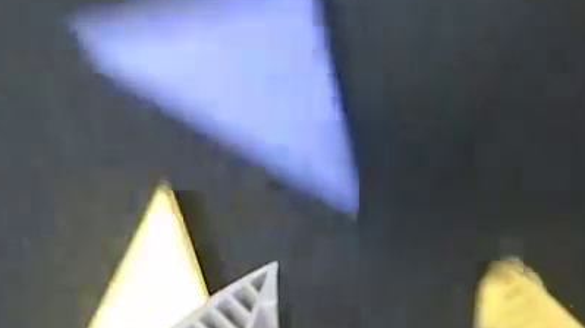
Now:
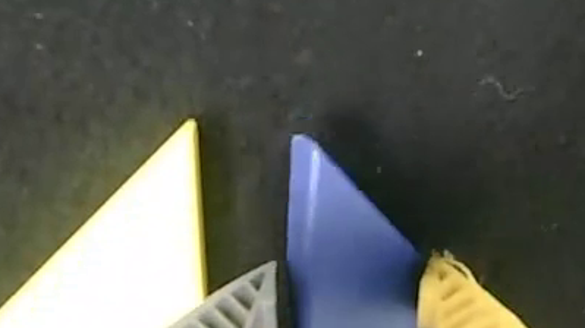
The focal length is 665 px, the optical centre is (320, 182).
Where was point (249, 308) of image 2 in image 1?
on the gripper
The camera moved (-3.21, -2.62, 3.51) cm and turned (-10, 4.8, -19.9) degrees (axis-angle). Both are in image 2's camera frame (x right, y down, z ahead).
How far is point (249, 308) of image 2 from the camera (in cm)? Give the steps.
In image 1: it moves with the camera, so can't triangulate
Depth by eye ≈ 11.2 cm
